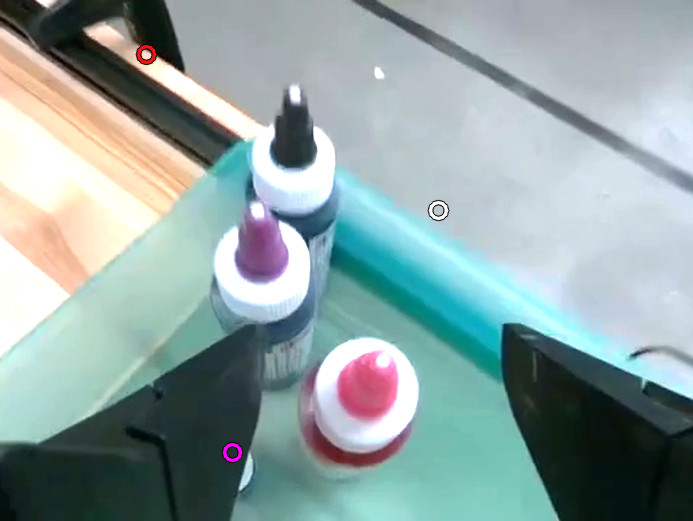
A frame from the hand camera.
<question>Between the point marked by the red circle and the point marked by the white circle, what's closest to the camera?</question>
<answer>The point marked by the red circle.</answer>
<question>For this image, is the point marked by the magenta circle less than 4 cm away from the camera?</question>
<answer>No.</answer>
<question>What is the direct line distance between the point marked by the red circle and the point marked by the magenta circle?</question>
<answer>28.7 cm.</answer>
